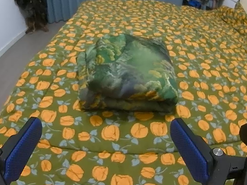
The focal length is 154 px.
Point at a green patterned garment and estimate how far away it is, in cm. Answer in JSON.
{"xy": [128, 73], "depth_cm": 32.7}
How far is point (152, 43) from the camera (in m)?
0.460
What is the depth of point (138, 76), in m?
0.325
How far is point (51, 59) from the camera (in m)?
0.585
